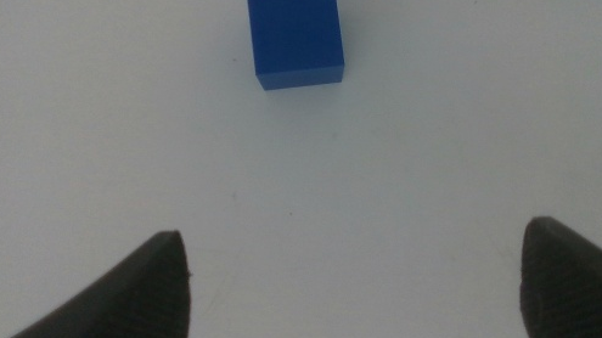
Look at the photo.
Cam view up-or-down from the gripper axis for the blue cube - up
